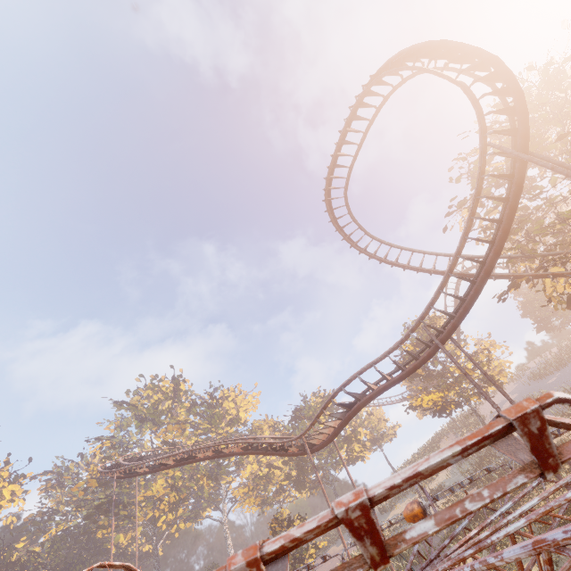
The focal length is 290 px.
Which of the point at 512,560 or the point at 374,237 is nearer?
the point at 512,560

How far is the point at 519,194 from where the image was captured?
1130cm

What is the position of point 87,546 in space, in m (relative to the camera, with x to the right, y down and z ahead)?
(-35.58, 46.99, 51.41)

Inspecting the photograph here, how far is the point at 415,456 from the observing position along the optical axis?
52719 mm

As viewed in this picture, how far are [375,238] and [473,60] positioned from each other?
12.2 m

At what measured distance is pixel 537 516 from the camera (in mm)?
2807

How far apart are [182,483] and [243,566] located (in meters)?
67.0

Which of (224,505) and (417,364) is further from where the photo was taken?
(224,505)

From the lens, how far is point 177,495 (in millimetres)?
46781

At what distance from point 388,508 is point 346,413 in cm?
3682

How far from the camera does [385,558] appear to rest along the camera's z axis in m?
0.71

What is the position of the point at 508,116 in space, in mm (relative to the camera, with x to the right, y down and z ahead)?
(9620, -7277, 12289)

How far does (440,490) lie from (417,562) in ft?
54.7

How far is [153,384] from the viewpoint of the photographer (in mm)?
63312

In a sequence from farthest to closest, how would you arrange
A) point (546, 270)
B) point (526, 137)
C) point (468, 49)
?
1. point (546, 270)
2. point (468, 49)
3. point (526, 137)

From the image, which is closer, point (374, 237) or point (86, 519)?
point (374, 237)

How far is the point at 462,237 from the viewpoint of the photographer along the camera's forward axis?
40.0 feet

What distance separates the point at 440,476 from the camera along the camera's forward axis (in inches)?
1545

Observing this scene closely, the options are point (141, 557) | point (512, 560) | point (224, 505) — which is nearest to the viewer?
point (512, 560)

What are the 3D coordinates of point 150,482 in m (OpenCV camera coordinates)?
(-21.29, 30.99, 44.97)

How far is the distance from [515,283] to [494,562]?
71.7 feet

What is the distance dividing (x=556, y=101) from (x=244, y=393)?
64.0 metres

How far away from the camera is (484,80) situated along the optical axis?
11555 millimetres
